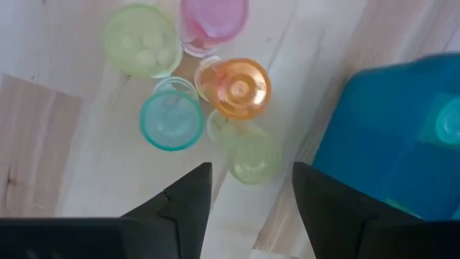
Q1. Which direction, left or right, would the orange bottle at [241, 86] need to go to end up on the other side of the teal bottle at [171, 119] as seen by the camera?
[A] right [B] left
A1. [B]

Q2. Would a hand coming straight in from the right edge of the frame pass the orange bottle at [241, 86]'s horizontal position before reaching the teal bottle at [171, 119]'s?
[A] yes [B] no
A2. [A]

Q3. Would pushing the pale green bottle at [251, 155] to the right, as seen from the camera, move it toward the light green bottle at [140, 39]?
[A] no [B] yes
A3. [A]

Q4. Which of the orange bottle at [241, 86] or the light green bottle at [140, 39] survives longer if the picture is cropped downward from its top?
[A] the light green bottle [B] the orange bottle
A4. [B]

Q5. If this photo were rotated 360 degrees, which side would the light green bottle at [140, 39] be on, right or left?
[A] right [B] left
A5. [B]

